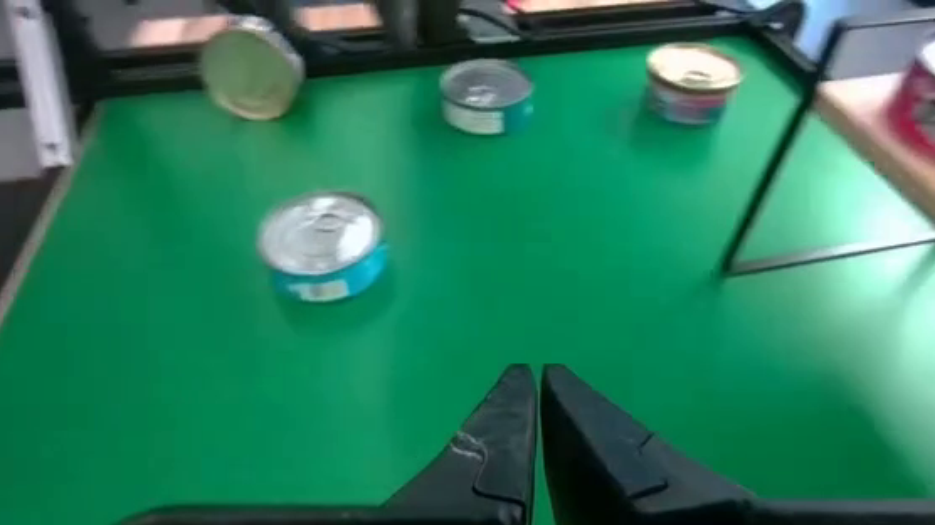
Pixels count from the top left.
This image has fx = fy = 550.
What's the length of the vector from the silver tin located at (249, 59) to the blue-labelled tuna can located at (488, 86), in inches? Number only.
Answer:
8
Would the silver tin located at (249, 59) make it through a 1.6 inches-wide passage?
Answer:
No.
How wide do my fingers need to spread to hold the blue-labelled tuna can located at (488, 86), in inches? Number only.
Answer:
3
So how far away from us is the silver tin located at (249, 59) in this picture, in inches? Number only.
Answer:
19
